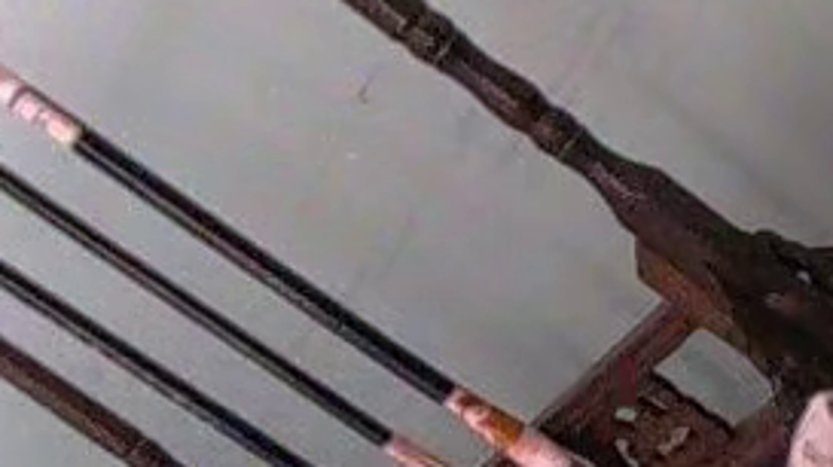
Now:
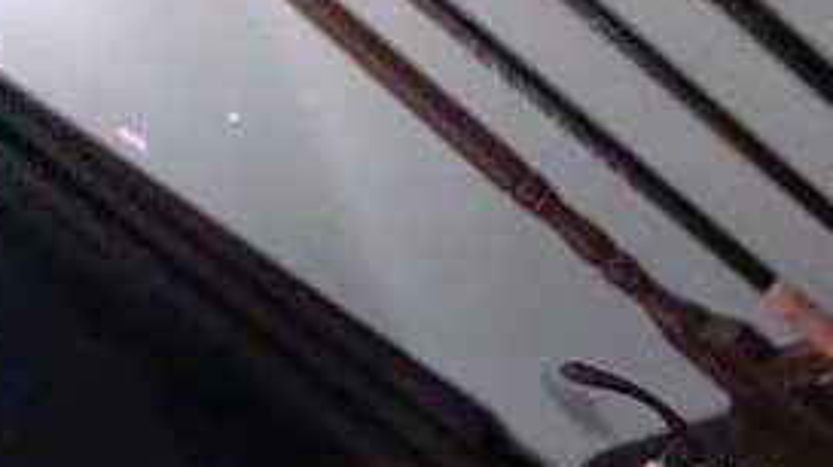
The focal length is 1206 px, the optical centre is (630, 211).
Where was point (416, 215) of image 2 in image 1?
out of view
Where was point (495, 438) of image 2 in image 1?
out of view
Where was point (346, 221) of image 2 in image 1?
out of view
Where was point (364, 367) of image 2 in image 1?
out of view
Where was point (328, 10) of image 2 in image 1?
out of view
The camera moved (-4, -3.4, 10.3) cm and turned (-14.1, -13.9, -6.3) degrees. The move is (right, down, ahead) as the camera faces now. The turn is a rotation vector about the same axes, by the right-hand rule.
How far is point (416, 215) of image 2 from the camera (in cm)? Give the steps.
Match in image 1: out of view, so can't triangulate
Estimated depth ≈ 78.8 cm
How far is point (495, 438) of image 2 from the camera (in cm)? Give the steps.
Match in image 1: out of view, so can't triangulate
Estimated depth ≈ 101.5 cm
